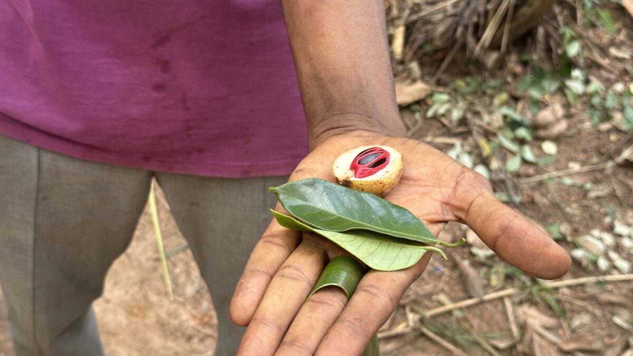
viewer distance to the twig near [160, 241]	119.2cm
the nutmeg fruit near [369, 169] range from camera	63.0cm
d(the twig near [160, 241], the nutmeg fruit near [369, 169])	62.2cm
